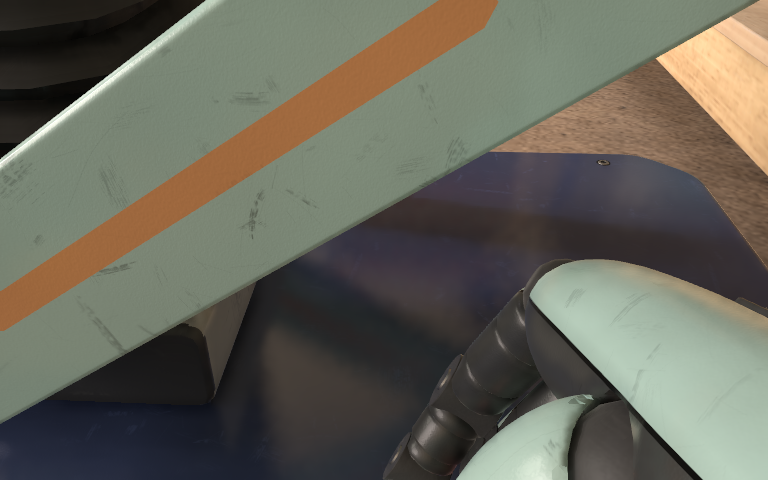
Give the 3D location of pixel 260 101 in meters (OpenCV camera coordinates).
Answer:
(-0.023, -0.026, 0.125)

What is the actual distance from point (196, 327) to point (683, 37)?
176 mm

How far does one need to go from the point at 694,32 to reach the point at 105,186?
0.116 metres

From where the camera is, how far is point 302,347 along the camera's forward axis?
272 mm

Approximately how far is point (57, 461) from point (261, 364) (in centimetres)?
7.8

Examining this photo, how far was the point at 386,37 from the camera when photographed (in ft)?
0.383

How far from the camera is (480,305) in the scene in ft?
0.970

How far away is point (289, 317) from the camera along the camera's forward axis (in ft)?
0.948

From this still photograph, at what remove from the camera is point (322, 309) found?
0.293 meters

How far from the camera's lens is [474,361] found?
157mm

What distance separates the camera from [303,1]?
114 mm

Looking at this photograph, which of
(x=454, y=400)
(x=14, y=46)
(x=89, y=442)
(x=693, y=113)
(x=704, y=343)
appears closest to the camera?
(x=704, y=343)

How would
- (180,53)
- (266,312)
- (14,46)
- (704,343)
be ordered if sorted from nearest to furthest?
(704,343) → (180,53) → (14,46) → (266,312)

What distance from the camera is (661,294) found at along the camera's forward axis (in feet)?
0.324

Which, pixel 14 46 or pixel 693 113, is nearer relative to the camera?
pixel 14 46

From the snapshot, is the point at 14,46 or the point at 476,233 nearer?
the point at 14,46

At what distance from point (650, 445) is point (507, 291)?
230mm

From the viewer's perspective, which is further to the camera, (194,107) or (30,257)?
(30,257)

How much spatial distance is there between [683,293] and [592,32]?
0.048 meters

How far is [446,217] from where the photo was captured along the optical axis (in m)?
0.361

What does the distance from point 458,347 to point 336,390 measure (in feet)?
0.178

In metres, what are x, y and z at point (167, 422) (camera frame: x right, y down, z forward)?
(-0.078, 0.066, 0.239)

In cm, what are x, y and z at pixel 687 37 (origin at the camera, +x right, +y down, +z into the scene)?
(5.2, -3.5, 11.4)
